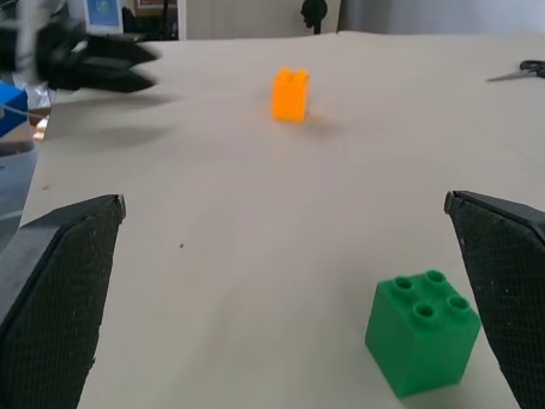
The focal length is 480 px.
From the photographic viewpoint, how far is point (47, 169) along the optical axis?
354 mm

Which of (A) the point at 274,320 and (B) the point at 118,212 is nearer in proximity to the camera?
(B) the point at 118,212

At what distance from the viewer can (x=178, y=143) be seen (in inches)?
15.82

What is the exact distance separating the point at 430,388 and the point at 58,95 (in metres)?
0.441

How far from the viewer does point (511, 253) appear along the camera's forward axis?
0.080 meters

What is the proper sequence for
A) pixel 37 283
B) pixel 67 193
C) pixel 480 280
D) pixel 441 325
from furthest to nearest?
pixel 67 193 → pixel 441 325 → pixel 480 280 → pixel 37 283

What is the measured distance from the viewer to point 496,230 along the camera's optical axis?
8.5cm

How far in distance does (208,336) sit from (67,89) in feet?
1.033

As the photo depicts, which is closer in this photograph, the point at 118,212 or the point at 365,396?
the point at 118,212

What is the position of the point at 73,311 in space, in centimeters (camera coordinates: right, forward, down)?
(-3.1, 7.5, 1.7)

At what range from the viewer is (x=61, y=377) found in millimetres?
71

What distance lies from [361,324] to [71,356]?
18.5 centimetres

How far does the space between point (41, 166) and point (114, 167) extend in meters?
0.055

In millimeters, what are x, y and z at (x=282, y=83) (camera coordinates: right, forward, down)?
(9, 435, -113)

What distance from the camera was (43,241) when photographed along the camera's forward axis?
0.072 m

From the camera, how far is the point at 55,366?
6.9cm

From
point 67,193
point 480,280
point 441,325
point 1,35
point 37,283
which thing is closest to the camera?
point 37,283

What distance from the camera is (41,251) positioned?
0.069 metres

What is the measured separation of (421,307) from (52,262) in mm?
166

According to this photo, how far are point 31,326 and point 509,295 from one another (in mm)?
74

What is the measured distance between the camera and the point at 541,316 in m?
0.073

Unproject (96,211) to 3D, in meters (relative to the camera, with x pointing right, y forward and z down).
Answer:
(-0.033, 0.088, 0.001)

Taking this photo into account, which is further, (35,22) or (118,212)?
(35,22)
